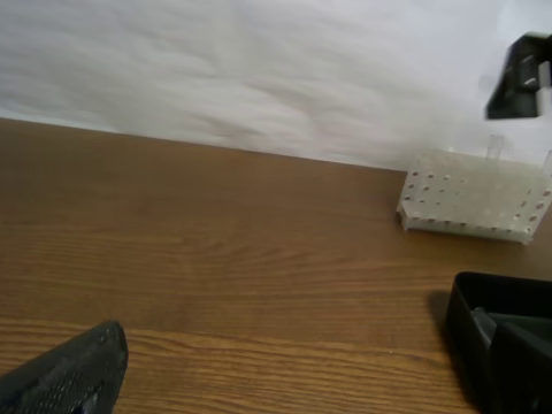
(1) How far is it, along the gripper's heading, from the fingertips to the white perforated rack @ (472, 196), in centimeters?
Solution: The white perforated rack is 36 cm ahead.
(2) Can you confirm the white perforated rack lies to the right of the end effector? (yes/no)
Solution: Yes
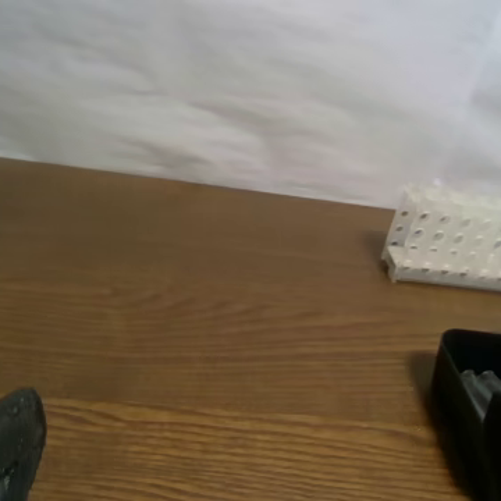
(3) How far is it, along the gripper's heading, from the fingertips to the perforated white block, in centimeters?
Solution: The perforated white block is 36 cm ahead.
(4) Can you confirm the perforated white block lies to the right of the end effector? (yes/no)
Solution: Yes
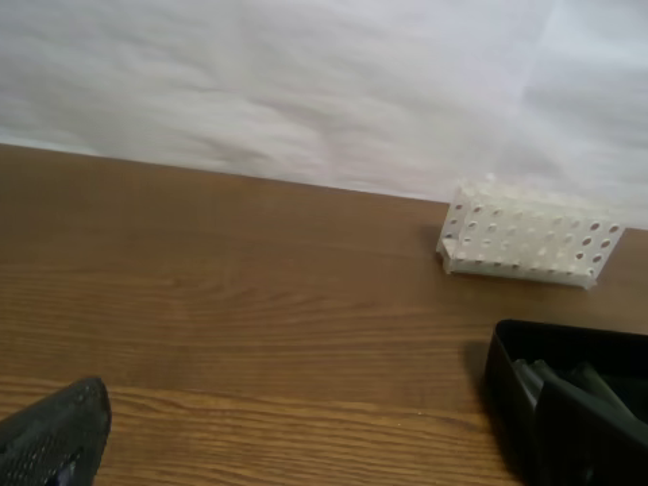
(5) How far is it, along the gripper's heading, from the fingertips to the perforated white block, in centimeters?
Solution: The perforated white block is 36 cm ahead.
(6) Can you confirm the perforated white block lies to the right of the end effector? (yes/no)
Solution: Yes
